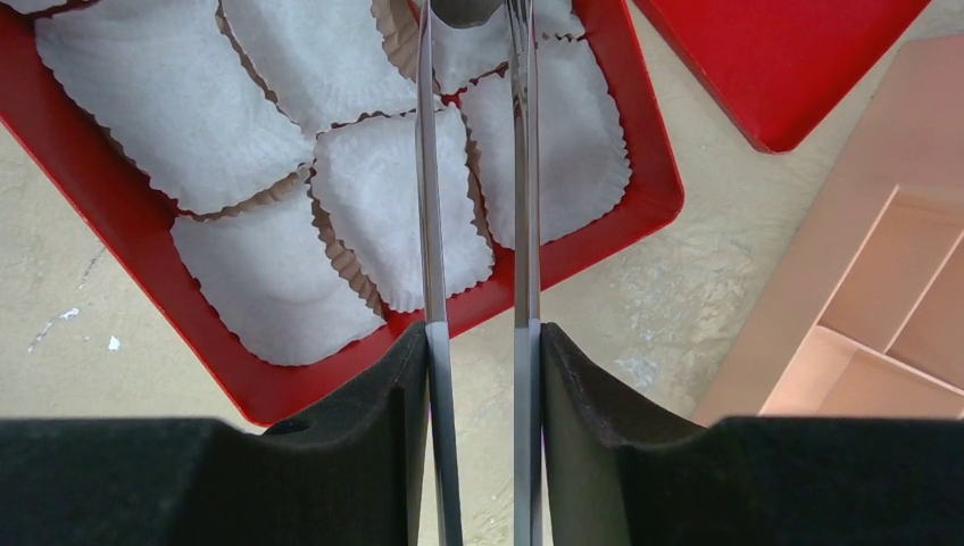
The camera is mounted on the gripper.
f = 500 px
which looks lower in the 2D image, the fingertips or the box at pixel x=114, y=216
The fingertips.

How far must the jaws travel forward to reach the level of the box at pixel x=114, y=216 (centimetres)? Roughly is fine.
4 centimetres.

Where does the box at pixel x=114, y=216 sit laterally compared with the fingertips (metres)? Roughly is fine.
0.13 metres left.

